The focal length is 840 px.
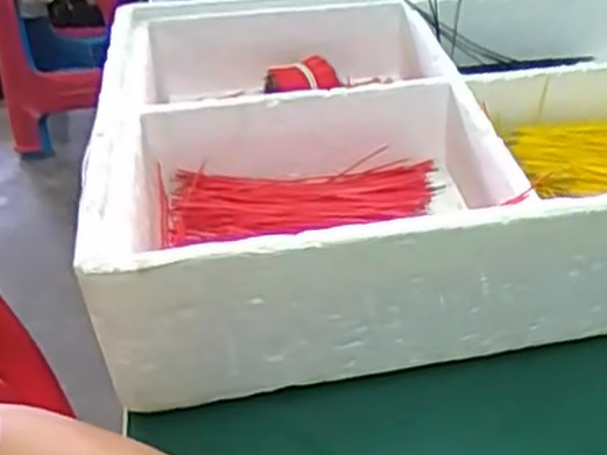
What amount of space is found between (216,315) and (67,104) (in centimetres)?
212.9

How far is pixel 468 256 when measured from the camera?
34.9 cm

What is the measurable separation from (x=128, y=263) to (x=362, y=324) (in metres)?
0.10

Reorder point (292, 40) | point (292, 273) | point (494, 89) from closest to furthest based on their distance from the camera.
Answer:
point (292, 273) < point (494, 89) < point (292, 40)

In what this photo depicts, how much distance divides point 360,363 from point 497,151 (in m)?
0.12

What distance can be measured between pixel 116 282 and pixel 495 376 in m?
0.17

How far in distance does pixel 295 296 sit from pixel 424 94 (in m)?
0.18

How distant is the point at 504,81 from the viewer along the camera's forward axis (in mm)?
475

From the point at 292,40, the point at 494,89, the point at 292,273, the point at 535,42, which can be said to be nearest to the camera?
the point at 292,273

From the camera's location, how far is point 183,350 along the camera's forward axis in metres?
0.37

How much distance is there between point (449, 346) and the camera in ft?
1.24

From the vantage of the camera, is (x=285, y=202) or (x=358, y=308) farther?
(x=285, y=202)

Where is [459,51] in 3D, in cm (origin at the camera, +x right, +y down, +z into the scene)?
(11.4, -12.8, 61.3)

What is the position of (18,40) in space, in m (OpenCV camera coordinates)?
(-0.735, -0.490, 2.471)

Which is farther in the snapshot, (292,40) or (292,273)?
(292,40)

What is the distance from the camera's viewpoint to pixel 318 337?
0.37m

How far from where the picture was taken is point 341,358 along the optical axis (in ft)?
1.23

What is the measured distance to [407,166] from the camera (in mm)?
491

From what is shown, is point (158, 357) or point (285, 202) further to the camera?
point (285, 202)

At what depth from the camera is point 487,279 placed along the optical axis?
0.36m

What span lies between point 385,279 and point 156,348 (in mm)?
99

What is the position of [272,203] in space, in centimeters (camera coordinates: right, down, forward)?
(-1.6, -1.3, 47.6)

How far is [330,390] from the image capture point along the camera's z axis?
383 mm
